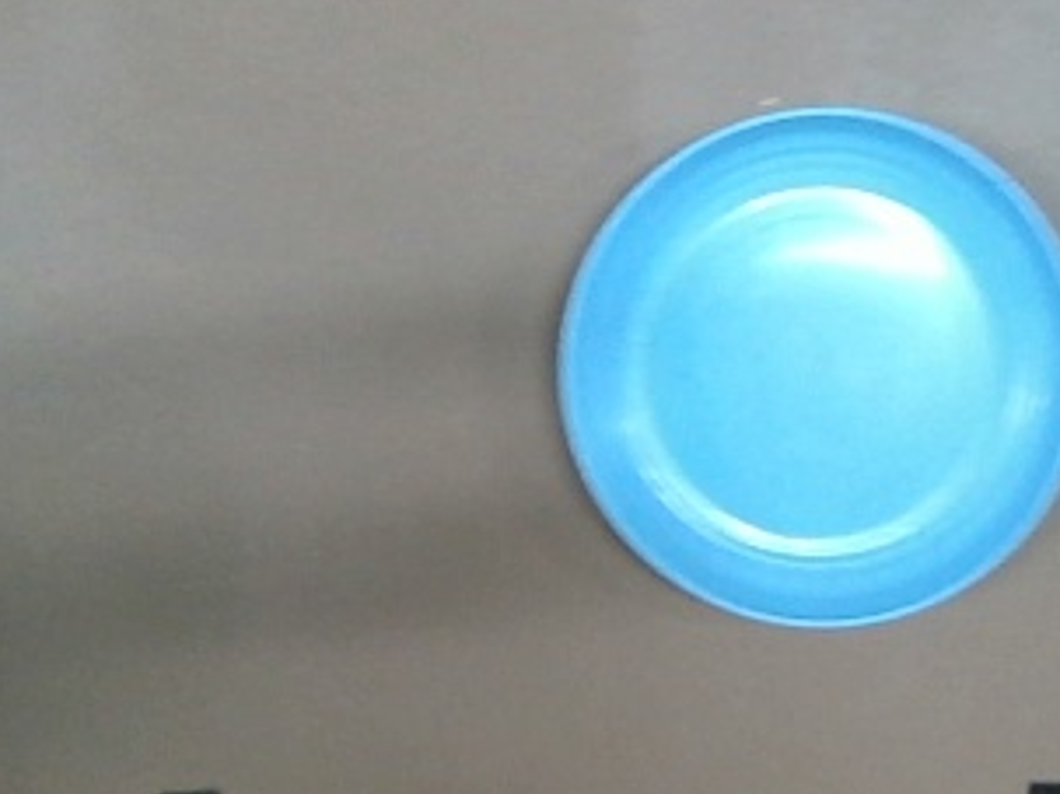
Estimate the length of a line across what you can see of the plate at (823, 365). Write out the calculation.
Actual size: about 20.0 cm
Opposite edges: (823, 110), (823, 624)
Apparent size = 624 - 110 = 514 px
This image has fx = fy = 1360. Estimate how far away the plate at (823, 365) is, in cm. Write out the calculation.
Distance from the camera = focal length * actual size / apparent size = 1360 * 20.0 / 514 = 52.9 cm
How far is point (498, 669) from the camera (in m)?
0.550
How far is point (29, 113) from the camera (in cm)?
53.3
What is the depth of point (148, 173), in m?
0.535
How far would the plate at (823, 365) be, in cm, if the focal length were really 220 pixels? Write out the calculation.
Distance from the camera = focal length * actual size / apparent size = 220 * 20.0 / 514 = 8.6 cm
